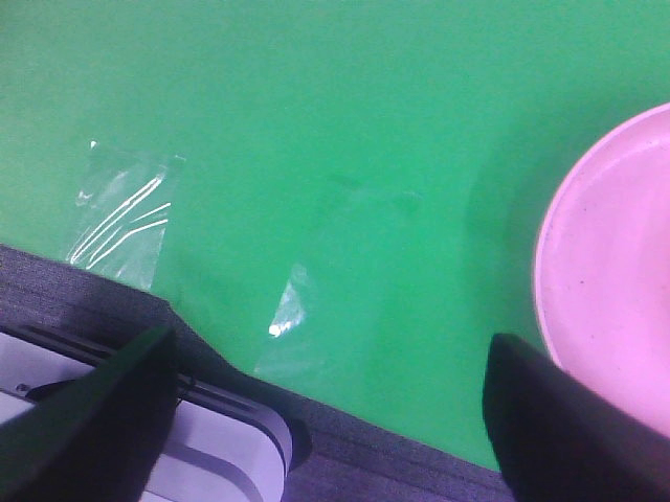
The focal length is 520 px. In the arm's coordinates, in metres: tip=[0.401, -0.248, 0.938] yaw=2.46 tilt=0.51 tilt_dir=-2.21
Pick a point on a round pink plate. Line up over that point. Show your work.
Round pink plate: pixel (612, 272)
Spot straight below the gripper: (334, 330)
Error right in the picture ≈ 0.148 m
Error up in the picture ≈ 0.033 m
Picture right, in the arm's axes = (cos(yaw), sin(yaw)) = (cos(2.46), sin(2.46)) = (-0.777, 0.630)
Picture up, in the arm's axes = (-sin(yaw), cos(yaw)) = (-0.630, -0.777)
Move = error right × picture right + error up × picture up = 0.148 × (-0.777, 0.630) + 0.033 × (-0.630, -0.777) = (-0.136, 0.068) m
Target = tip + move = (0.401, -0.248) + (-0.136, 0.068) = (0.265, -0.180) m
Distance to move = √((-0.136)² + 0.068²) = 0.152 m
Already lined up (within 0.02 m)? 0.152 ≥ 0.02, so no
